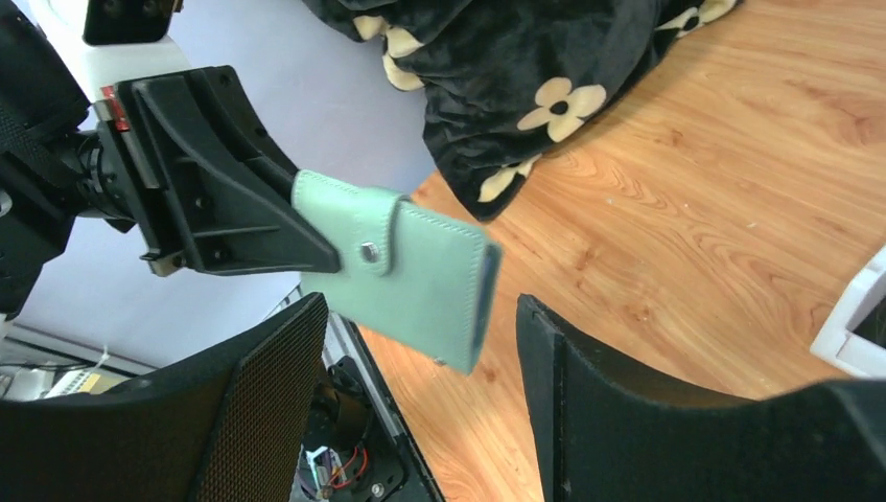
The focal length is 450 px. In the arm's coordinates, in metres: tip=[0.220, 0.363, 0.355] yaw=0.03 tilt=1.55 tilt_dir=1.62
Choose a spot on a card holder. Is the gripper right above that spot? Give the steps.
Card holder: pixel (411, 288)
Going straight down, the gripper lands at: (636, 488)
Gap right in the image ≈ -0.029 m
Gap up in the image ≈ 0.037 m
Image right, in the arm's axes = (cos(yaw), sin(yaw)) = (cos(0.03), sin(0.03)) = (1.000, 0.030)
Image up, in the arm's axes = (-sin(yaw), cos(yaw)) = (-0.030, 1.000)
Move = gap right × image right + gap up × image up = -0.029 × (1.000, 0.030) + 0.037 × (-0.030, 1.000) = (-0.030, 0.036) m
Goal = tip + move = (0.220, 0.363) + (-0.030, 0.036) = (0.190, 0.399) m
Distance to move = √((-0.030)² + 0.036²) = 0.047 m
Lined up (within 0.02 m)? 0.047 ≥ 0.02, so no
